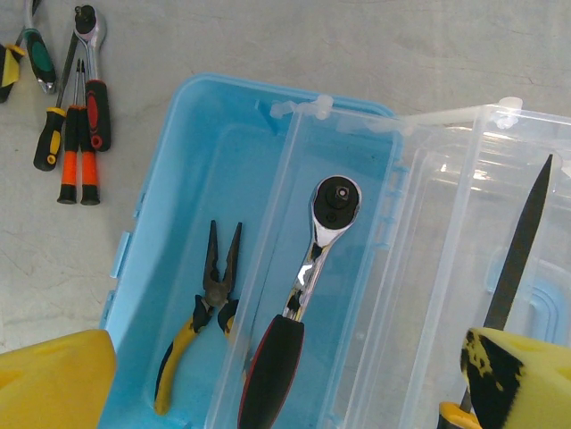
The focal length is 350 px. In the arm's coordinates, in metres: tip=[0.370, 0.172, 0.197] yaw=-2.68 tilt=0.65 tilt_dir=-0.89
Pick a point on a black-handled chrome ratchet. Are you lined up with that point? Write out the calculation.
Black-handled chrome ratchet: at (308, 268)
Going straight down, the gripper lands at: (325, 300)
Gap right in the picture ≈ -0.004 m
Gap up in the picture ≈ 0.023 m
Picture right, in the arm's axes = (cos(yaw), sin(yaw)) = (cos(-2.68), sin(-2.68)) = (-0.895, -0.445)
Picture up, in the arm's axes = (-sin(yaw), cos(yaw)) = (0.445, -0.895)
Move = gap right · picture right + gap up · picture up = -0.004 · (-0.895, -0.445) + 0.023 · (0.445, -0.895) = (0.014, -0.019) m
New position = tip + move = (0.370, 0.172) + (0.014, -0.019) = (0.384, 0.153) m
Distance to move = √(0.014² + (-0.019)²) = 0.024 m
Lined up (within 0.02 m)? 0.024 ≥ 0.02, so no
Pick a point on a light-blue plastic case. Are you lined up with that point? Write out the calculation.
Light-blue plastic case: at (192, 133)
Going straight down, the gripper lands at: (325, 300)
Gap right in the picture ≈ -0.093 m
Gap up in the picture ≈ 0.125 m
Picture right, in the arm's axes = (cos(yaw), sin(yaw)) = (cos(-2.68), sin(-2.68)) = (-0.895, -0.445)
Picture up, in the arm's axes = (-sin(yaw), cos(yaw)) = (0.445, -0.895)
Move = gap right · picture right + gap up · picture up = -0.093 · (-0.895, -0.445) + 0.125 · (0.445, -0.895) = (0.139, -0.070) m
New position = tip + move = (0.370, 0.172) + (0.139, -0.070) = (0.509, 0.102) m
Distance to move = √(0.139² + (-0.070)²) = 0.156 m
Lined up (within 0.02 m)? 0.156 ≥ 0.02, so no
